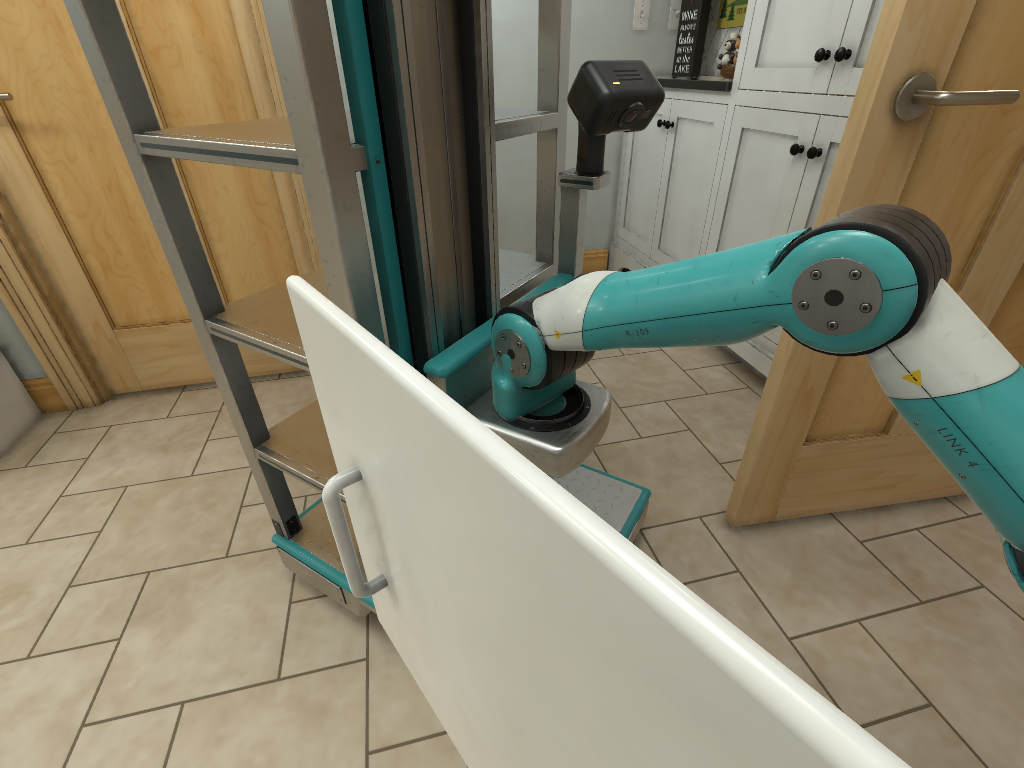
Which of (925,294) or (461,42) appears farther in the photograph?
(461,42)

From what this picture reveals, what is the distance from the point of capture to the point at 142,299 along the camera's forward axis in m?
1.64

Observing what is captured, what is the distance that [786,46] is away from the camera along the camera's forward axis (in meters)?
1.41

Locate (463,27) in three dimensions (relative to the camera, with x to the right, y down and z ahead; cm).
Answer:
(-5.5, -40.7, 56.6)

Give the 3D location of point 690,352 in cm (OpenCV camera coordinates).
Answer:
(71.4, -12.6, 198.3)

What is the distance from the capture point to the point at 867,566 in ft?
3.73

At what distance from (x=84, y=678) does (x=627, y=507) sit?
44.43 inches

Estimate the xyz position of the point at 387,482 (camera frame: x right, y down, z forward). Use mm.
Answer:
(-93, 73, 370)

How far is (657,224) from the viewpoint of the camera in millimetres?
2214

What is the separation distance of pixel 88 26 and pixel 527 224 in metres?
2.08

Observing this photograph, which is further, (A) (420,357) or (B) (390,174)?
(A) (420,357)

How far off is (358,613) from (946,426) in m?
0.99

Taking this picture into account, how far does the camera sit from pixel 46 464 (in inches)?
58.04

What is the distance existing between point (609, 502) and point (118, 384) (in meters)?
1.75

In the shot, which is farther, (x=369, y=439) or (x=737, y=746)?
(x=369, y=439)

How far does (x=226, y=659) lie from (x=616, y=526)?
82.8 centimetres

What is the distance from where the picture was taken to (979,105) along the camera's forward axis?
0.77m

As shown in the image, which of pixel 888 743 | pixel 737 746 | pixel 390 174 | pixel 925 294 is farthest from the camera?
pixel 888 743

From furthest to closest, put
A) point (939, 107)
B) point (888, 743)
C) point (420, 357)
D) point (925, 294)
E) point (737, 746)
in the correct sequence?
point (888, 743)
point (939, 107)
point (420, 357)
point (925, 294)
point (737, 746)

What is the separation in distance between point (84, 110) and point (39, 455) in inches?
39.89

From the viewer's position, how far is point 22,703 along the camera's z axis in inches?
36.04

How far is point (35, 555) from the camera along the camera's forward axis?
1.20m

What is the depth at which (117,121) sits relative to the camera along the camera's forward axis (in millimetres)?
631
